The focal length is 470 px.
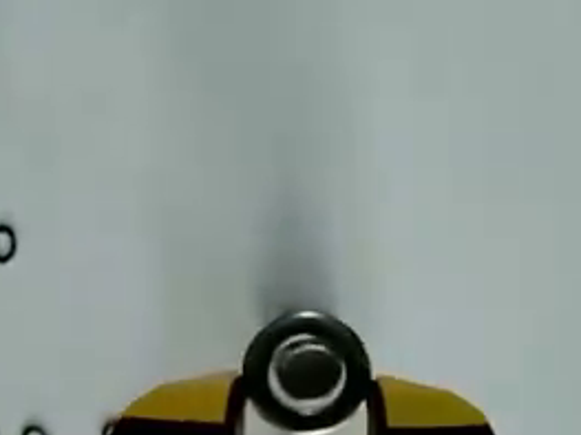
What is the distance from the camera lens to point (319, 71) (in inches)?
8.00

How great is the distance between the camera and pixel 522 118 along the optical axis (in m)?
0.201

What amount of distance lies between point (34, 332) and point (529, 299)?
223 mm

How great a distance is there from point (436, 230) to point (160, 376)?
0.132m

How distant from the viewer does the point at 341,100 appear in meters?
0.201

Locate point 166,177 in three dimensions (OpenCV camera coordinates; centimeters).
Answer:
(-5.3, -1.7, 19.7)

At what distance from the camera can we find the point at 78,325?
0.619ft

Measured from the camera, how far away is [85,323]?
0.619ft

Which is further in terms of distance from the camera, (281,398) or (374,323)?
(374,323)

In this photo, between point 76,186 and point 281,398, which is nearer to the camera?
point 281,398

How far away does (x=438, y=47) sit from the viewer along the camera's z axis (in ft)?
0.673

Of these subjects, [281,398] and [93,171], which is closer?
[281,398]

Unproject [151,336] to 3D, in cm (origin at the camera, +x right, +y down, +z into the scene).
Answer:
(-5.8, 5.1, 18.8)

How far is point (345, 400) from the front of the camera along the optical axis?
0.408 feet

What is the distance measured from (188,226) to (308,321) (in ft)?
0.280

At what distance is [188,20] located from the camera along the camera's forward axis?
0.207m

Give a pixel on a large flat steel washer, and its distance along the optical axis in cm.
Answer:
(261,376), 12.4 cm

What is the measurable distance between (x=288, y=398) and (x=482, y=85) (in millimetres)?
165
